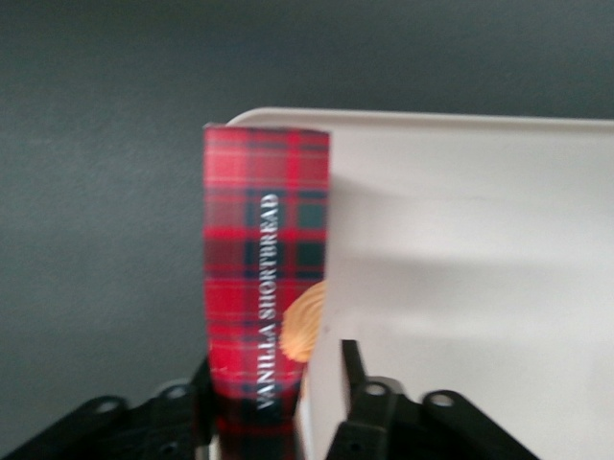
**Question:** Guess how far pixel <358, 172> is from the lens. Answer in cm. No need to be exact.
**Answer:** 23 cm

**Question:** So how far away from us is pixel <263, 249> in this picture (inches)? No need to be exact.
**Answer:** 4 in

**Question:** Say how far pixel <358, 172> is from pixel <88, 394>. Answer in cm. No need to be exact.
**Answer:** 21 cm

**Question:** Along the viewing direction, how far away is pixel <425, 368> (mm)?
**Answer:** 236 mm

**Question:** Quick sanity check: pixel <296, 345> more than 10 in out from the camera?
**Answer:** No

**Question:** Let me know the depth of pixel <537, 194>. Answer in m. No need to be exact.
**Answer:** 0.24 m

